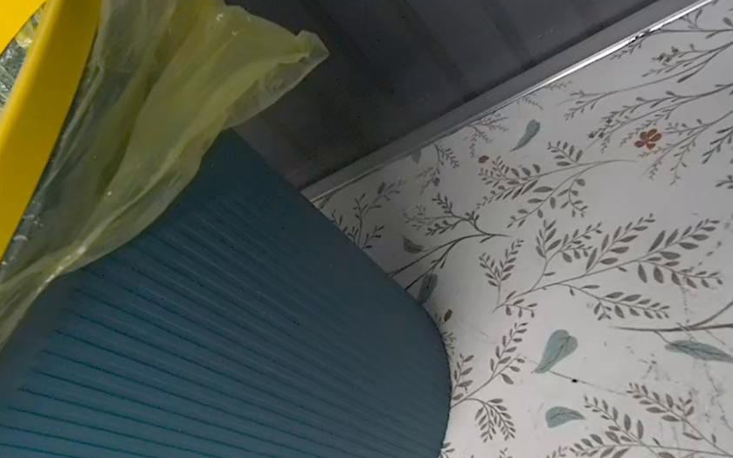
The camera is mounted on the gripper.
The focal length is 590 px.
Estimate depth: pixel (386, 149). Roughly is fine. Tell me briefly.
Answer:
The camera is separated from pixel (386, 149) by 57 cm.
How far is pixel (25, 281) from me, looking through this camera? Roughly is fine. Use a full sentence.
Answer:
Seen from the camera, pixel (25, 281) lies at a depth of 17 cm.
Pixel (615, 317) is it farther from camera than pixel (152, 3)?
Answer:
Yes
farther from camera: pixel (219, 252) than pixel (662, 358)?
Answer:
No
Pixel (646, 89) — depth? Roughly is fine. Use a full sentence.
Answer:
The distance between the camera and pixel (646, 89) comes out to 40 cm.
